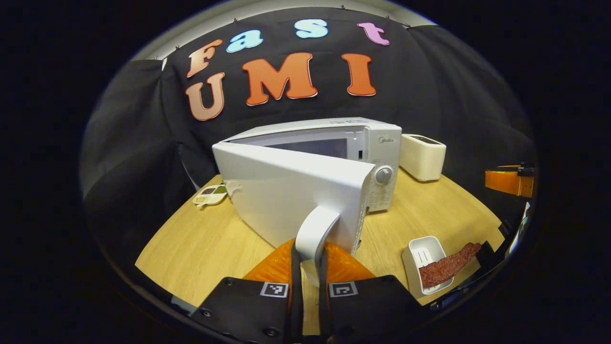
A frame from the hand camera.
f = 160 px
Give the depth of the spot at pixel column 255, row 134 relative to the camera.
I'd estimate 32.5 centimetres.
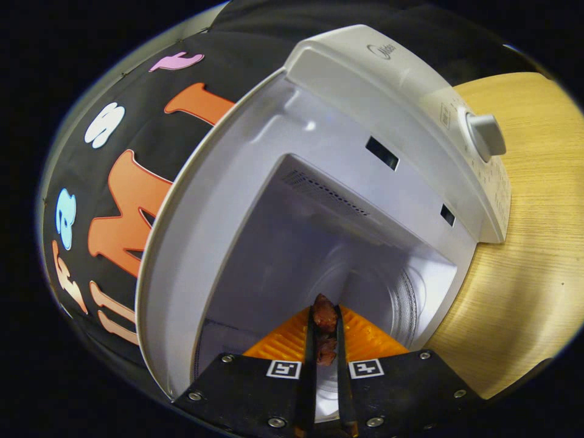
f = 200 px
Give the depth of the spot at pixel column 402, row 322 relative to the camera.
I'd estimate 15.8 centimetres.
